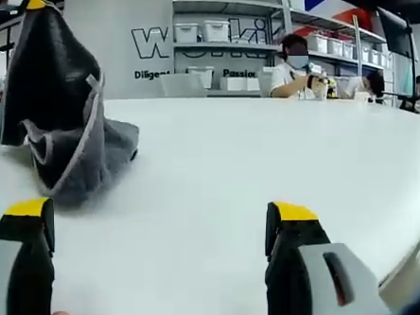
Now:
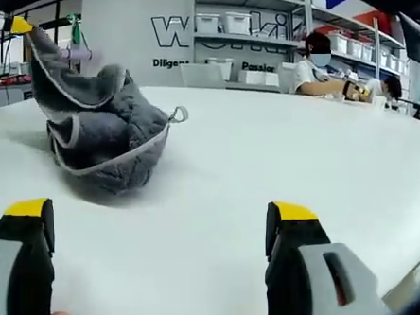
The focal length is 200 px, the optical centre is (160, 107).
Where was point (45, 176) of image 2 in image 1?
[29, 190]
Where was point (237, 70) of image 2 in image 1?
[218, 77]
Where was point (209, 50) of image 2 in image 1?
[189, 59]
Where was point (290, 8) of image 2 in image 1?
[269, 13]
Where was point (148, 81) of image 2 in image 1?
[131, 94]
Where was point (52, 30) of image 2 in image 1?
hidden
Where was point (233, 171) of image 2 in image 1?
[210, 176]
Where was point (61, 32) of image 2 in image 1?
hidden
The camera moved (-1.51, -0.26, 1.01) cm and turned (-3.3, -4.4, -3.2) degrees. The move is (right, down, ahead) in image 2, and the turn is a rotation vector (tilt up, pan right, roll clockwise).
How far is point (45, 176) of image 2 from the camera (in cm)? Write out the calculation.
In image 1: (29, 190)
Lens distortion: too large to triangulate
Depth by eye ≈ 22.6 cm
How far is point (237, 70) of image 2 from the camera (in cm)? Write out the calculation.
In image 1: (218, 77)
Lens distortion: too large to triangulate
Depth by eye ≈ 265.9 cm
